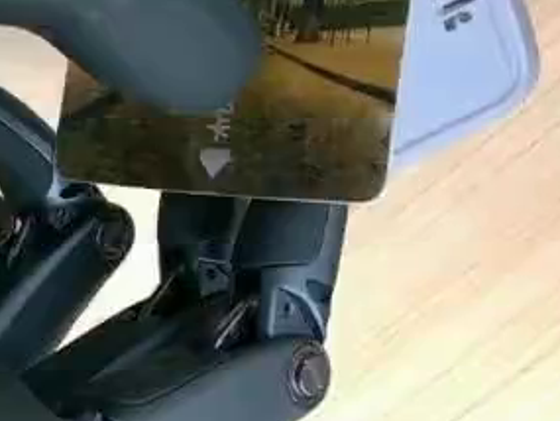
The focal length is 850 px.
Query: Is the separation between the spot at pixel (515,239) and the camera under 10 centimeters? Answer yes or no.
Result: No
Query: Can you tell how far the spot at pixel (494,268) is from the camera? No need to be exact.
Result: 27 centimeters
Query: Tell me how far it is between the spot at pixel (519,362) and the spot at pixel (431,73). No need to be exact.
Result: 13 centimeters
